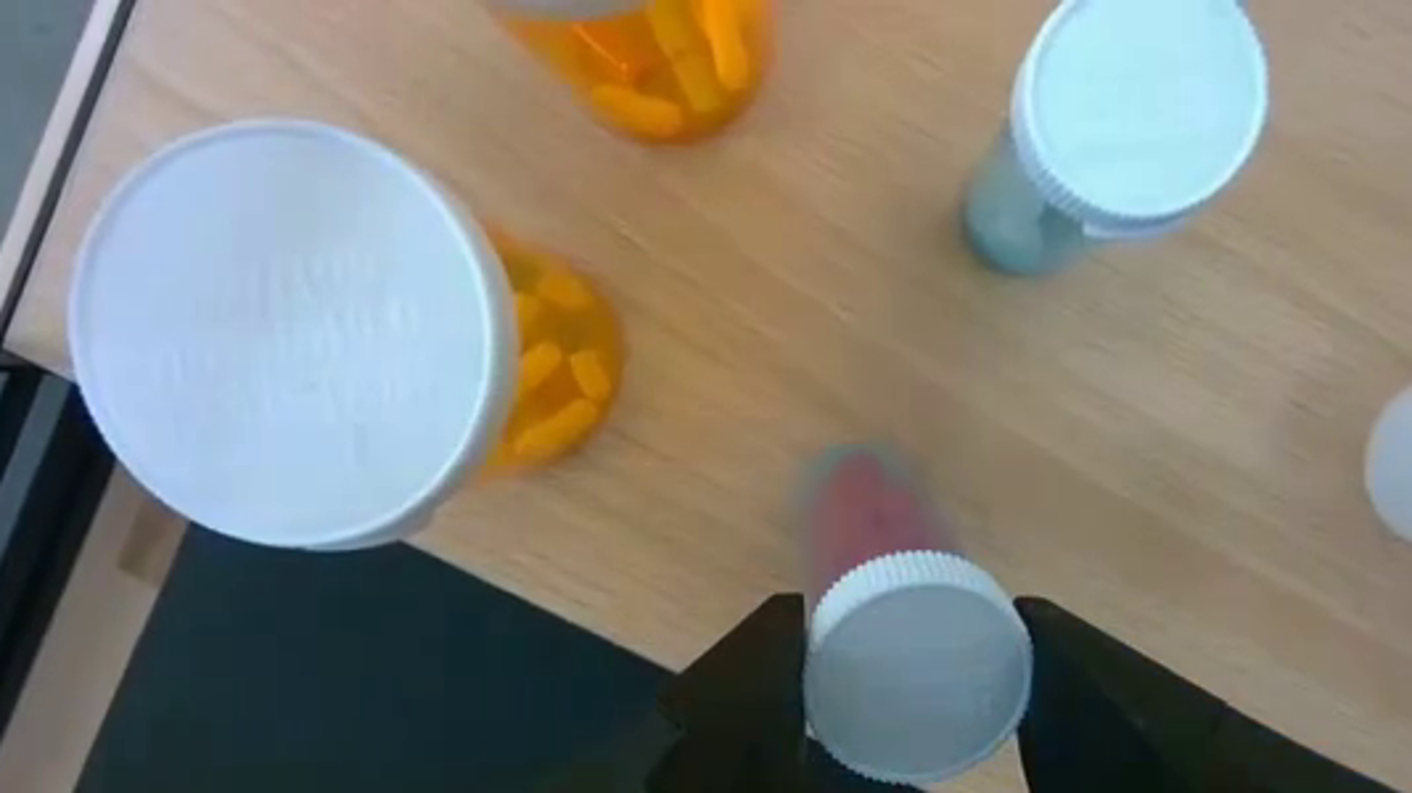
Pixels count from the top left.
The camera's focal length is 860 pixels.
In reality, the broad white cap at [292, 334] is 44 mm wide.
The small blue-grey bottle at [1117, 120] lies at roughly 89 mm from the camera.
